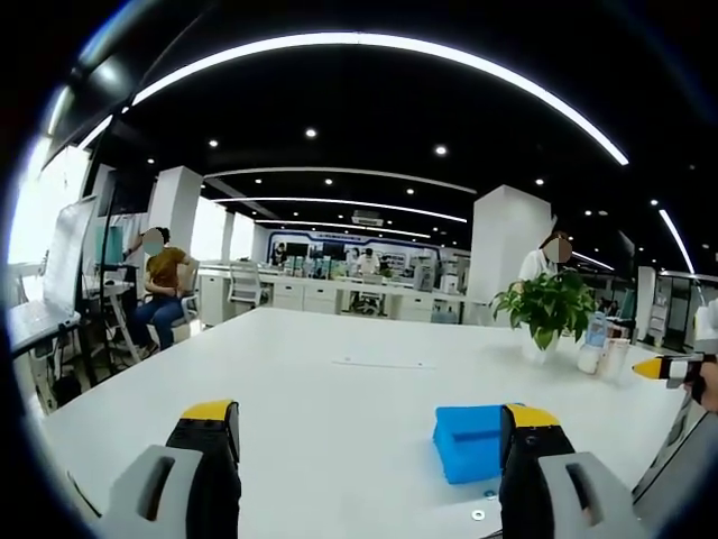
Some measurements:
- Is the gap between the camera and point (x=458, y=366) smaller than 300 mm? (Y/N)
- N
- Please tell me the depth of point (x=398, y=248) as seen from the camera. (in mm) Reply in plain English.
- The distance from the camera to point (x=398, y=248) is 5333 mm.
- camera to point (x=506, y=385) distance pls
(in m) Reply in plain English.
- Point (x=506, y=385) has a depth from the camera of 0.491 m.
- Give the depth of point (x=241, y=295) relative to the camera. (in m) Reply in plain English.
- Point (x=241, y=295) is at a depth of 2.640 m.
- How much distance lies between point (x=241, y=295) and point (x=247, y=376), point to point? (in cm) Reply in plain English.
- The straight-line distance between point (x=241, y=295) and point (x=247, y=376) is 260.6 cm.
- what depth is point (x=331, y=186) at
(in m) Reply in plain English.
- In this image, the depth of point (x=331, y=186) is roughly 4.367 m.
